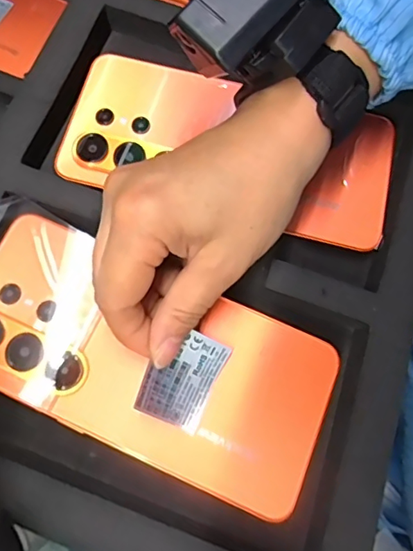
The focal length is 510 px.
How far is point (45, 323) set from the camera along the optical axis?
246mm

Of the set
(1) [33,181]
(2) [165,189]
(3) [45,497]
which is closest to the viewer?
(2) [165,189]

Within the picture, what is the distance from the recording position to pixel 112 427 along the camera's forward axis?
0.24 m

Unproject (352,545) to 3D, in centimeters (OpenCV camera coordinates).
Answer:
(5.8, 10.3, 22.2)

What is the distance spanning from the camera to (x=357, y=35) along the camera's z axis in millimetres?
200

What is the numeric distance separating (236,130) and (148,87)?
0.09 m

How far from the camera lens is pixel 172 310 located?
21.7 centimetres

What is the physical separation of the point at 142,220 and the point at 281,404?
11.2 centimetres

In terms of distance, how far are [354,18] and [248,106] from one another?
0.190 feet

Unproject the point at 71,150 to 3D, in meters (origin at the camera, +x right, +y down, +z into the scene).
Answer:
(-0.070, -0.065, 0.259)

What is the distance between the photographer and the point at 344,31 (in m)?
0.20

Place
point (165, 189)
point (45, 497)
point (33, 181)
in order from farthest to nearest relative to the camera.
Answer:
point (33, 181)
point (45, 497)
point (165, 189)

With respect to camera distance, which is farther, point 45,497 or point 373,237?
point 373,237

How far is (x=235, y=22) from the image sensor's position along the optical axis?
0.18 meters

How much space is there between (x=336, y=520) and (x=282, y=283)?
9.5 centimetres

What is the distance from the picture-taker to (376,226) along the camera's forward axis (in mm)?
256

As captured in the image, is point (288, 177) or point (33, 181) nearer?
point (288, 177)

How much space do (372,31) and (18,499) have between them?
0.24m

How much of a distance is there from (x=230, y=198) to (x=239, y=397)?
97 millimetres

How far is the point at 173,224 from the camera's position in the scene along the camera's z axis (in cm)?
18.9

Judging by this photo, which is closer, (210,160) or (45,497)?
(210,160)

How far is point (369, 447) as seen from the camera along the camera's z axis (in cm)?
22.7

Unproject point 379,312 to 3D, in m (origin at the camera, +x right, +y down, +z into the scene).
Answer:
(0.078, 0.016, 0.235)
